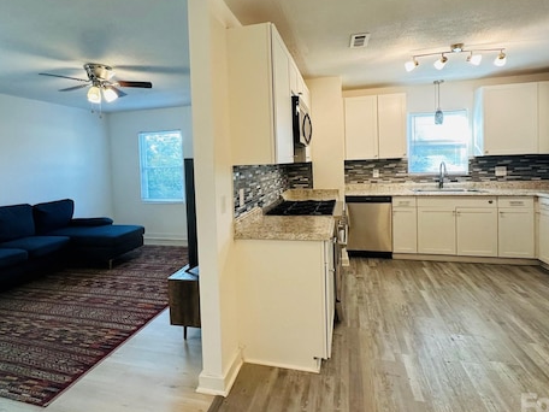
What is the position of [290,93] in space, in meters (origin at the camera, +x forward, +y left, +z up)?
(2.56, -0.13, 0.92)

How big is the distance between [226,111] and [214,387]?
1679 millimetres

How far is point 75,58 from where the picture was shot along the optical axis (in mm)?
2911

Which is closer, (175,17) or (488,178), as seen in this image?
(175,17)

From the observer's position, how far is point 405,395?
2021mm

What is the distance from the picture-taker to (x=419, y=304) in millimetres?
3189

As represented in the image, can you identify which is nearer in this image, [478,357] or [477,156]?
[478,357]

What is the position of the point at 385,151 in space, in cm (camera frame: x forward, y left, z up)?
(459, -155, 79)

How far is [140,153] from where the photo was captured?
592 cm

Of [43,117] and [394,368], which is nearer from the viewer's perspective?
[394,368]

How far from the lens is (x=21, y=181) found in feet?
14.7

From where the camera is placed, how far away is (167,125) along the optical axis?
5.68 meters

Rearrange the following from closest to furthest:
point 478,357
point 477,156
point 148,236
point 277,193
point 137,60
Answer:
point 478,357 < point 137,60 < point 277,193 < point 477,156 < point 148,236

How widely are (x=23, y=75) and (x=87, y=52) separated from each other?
1.22 metres

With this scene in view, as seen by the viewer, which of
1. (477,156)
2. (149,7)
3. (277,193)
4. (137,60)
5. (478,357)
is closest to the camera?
(149,7)

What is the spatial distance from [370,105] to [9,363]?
184 inches

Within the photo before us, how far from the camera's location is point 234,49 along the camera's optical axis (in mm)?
2007

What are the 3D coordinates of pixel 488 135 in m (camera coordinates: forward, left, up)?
(4.28, -2.76, 0.94)

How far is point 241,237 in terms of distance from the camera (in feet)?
7.18

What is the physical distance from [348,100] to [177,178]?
10.7 ft

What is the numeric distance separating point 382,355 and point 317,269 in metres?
0.84

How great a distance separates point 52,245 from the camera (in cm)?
406

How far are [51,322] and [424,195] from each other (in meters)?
4.32
